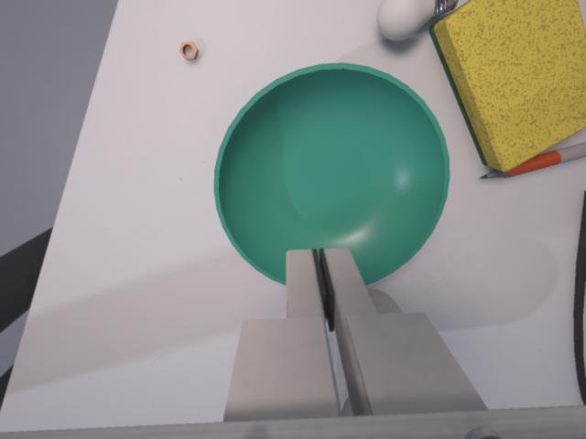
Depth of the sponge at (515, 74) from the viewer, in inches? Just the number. 7.4
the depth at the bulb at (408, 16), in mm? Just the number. 172
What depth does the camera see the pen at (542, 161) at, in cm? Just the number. 22.2
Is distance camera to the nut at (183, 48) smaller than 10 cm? no
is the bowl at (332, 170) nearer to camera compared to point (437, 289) yes
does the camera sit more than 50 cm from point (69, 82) yes
